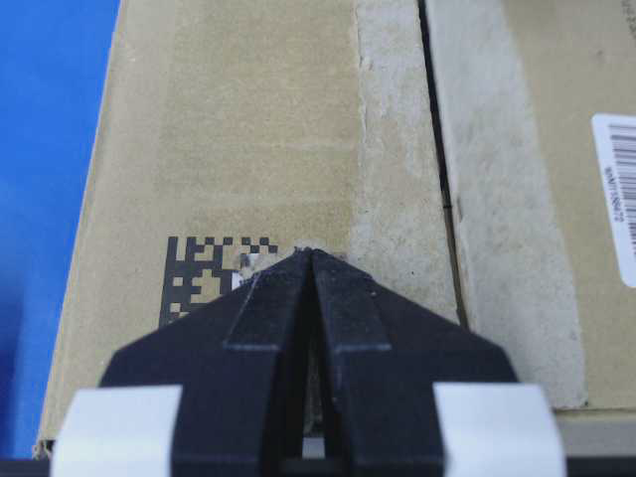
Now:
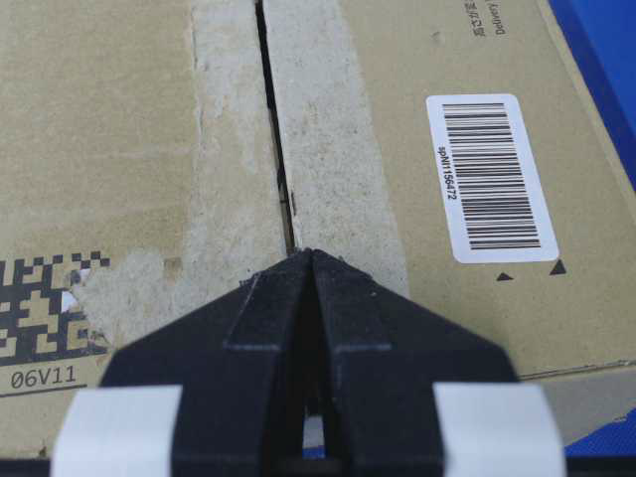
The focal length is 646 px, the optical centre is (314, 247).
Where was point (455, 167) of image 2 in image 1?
[622, 189]
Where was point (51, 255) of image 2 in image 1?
[221, 236]
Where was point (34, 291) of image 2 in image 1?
[205, 269]
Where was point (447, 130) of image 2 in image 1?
[614, 151]
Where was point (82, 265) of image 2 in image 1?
[252, 250]
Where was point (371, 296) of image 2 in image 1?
on the gripper
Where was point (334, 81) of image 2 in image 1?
[499, 92]
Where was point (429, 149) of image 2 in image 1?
[596, 168]
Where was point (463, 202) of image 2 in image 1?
[630, 225]
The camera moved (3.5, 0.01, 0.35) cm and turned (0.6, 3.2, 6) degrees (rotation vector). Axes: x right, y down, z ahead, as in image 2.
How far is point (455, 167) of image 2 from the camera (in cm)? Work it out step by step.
Same point in image 1: (622, 189)
Lens distortion: small
Corrected for the turn = (622, 189) rotated by (-0.6, -3.2, -6) degrees = (571, 168)
Shift in x = 571 - 455 = 116 px
Pixels from centre = 571 - 314 = 257 px
Depth = (focal length × move right - pixels from centre × move ahead) / shift = (646 × 3.5 - 257 × 0.35) / 116 = (2261 - 89.95) / 116 = 2171.05 / 116 = 18.7 cm
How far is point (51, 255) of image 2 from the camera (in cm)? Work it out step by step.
Same point in image 1: (221, 236)
Lens distortion: small
Corrected for the turn = (221, 236) rotated by (-0.6, -3.2, -6) degrees = (184, 254)
Shift in x = 184 - 51 = 133 px
Pixels from centre = 184 - 314 = -130 px
Depth = (focal length × move right - pixels from centre × move ahead) / shift = (646 × 3.5 - (-130) × 0.35) / 133 = (2261 - (-45.5)) / 133 = 2306.5 / 133 = 17.3 cm
